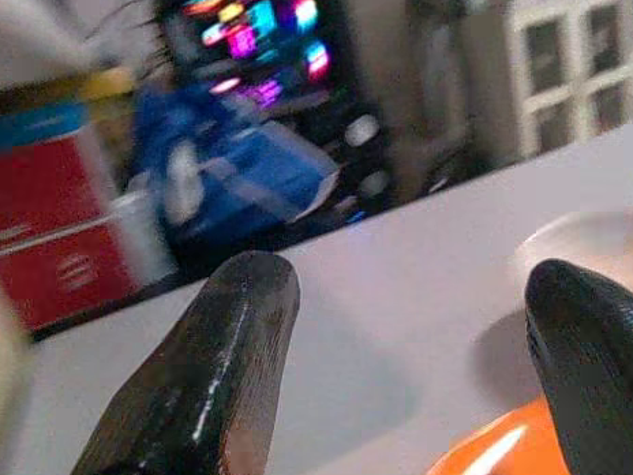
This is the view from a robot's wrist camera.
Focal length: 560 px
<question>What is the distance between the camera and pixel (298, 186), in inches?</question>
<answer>33.2 in</answer>
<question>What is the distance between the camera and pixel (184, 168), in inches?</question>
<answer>30.8 in</answer>
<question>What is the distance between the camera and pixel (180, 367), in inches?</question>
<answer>2.6 in</answer>
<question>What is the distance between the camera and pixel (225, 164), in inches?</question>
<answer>32.0 in</answer>
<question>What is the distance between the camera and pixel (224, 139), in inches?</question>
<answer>32.8 in</answer>
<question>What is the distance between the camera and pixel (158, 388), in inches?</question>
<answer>2.6 in</answer>
